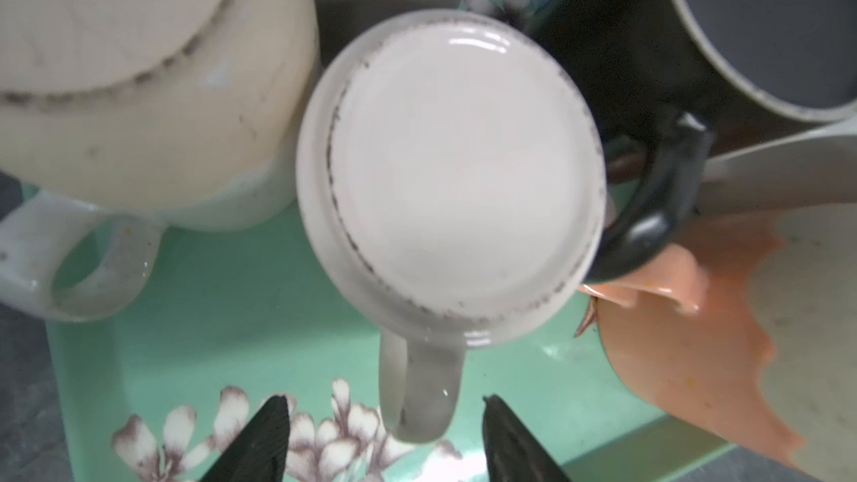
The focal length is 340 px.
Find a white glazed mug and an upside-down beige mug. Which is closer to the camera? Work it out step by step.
White glazed mug: pixel (450, 173), depth ≈ 7.8 cm
Upside-down beige mug: pixel (113, 67), depth ≈ 5.8 cm
Comparison: 5.8 < 7.8
Closer to the camera: upside-down beige mug
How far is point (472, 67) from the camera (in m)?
0.083
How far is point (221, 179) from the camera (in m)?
0.082
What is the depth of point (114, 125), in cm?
6.2
